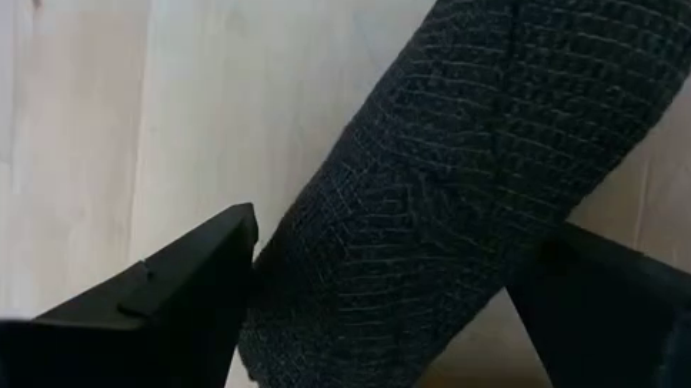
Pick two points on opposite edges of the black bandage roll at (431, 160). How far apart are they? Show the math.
Physical span ≈ 3.7 cm
Endpoints: (360, 108), (542, 241)
Apparent span = √((542 − 360)² + (241 − 108)²) = 225 px
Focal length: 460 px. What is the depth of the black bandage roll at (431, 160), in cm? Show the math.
Depth = focal length × physical span ÷ apparent span = 460 × 3.7 ÷ 225 = 7.6 cm
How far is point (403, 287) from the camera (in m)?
0.078
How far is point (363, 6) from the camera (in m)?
0.091
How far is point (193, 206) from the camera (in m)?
0.115
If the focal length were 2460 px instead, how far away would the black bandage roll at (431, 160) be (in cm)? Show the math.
Depth = focal length × physical span ÷ apparent span = 2460 × 3.7 ÷ 225 = 40.5 cm
